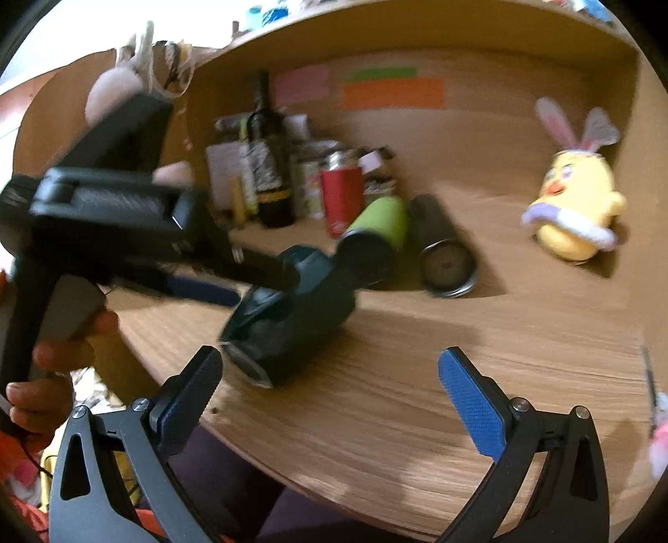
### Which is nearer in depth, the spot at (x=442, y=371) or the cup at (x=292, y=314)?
The spot at (x=442, y=371).

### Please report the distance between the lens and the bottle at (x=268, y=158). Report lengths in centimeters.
39.2 cm.

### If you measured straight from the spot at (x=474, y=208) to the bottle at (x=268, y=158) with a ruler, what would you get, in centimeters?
39.3 cm.

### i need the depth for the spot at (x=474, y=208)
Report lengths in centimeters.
43.5 cm.

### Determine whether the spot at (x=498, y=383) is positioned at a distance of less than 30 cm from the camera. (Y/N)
Y.

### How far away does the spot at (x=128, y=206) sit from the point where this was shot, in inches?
2.6 in.

